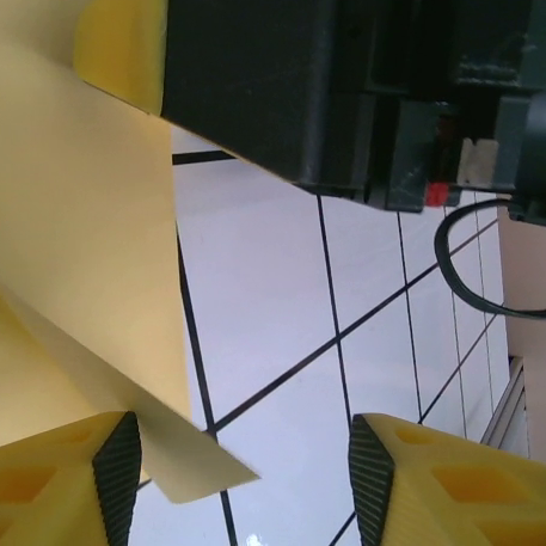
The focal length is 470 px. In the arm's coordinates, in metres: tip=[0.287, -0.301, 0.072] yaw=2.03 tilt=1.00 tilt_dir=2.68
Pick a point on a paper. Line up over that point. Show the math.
Paper: at (34, 192)
Spot straight below the gripper: (78, 395)
Error right in the picture ≈ -0.014 m
Error up in the picture ≈ 0.056 m
Picture right, in the arm's axes = (cos(yaw), sin(yaw)) = (cos(2.03), sin(2.03)) = (-0.443, 0.896)
Picture up, in the arm's axes = (-sin(yaw), cos(yaw)) = (-0.896, -0.443)
Move = error right * picture right + error up * picture up = -0.014 * (-0.443, 0.896) + 0.056 * (-0.896, -0.443) = (-0.044, -0.037) m
Target = tip + move = (0.287, -0.301) + (-0.044, -0.037) = (0.243, -0.338) m
Distance to move = sqrt((-0.044)^2 + (-0.037)^2) = 0.057 m
Already lined up (within 0.02 m)? 0.057 >= 0.02, so no
